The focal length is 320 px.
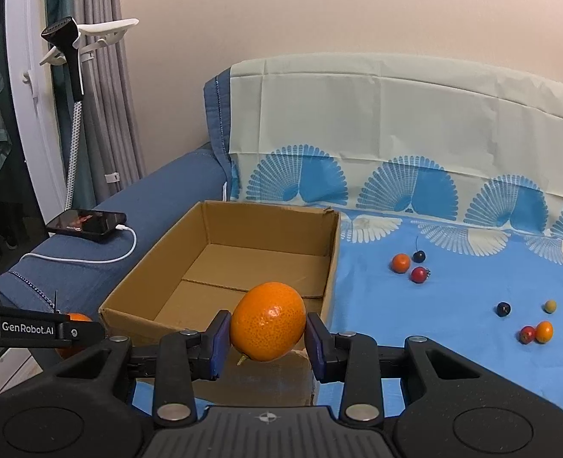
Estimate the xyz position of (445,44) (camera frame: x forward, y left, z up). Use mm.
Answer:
(731, -478, 539)

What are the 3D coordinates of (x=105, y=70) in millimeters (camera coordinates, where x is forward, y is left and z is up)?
(895, 604, 559)

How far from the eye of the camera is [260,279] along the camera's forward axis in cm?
57.4

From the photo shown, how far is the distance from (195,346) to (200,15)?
1101 millimetres

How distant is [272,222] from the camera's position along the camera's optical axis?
625 millimetres

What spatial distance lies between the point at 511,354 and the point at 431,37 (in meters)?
0.83

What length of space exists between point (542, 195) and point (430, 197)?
0.34 m

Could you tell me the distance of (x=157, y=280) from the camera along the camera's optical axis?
0.49 m

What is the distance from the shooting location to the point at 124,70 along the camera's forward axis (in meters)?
0.99

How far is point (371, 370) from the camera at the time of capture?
0.242 feet

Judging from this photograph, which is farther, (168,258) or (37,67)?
(37,67)

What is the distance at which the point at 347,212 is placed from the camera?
2.672ft

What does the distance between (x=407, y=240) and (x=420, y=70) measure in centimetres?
42.4

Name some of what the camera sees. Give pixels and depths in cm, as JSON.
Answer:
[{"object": "box", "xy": [229, 230], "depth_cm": 65.5}, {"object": "patterned blue cloth", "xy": [422, 321], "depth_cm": 49.0}, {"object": "small orange fruit", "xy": [401, 262], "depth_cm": 60.5}]

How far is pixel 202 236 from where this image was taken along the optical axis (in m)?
0.65

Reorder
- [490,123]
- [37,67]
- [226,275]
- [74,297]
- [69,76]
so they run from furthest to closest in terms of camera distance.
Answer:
1. [37,67]
2. [69,76]
3. [490,123]
4. [226,275]
5. [74,297]

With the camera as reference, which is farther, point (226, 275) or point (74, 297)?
point (226, 275)

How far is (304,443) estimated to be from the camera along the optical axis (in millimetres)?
47
